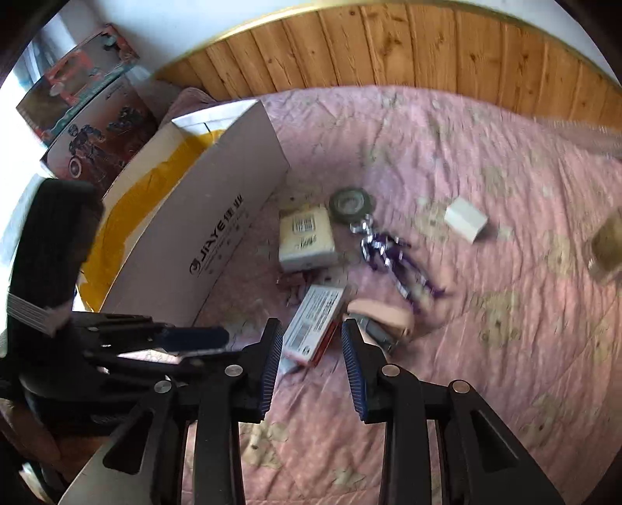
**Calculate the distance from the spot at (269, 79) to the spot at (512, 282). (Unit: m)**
I'd say 0.676 metres.

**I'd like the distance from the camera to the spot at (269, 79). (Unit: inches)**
I'd say 19.4 inches.

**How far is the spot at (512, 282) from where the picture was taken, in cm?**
That's 17.7 centimetres.

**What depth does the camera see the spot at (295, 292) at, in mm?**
About 241 millimetres.

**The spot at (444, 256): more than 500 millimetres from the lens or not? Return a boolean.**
false

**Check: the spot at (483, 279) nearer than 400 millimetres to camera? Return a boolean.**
true

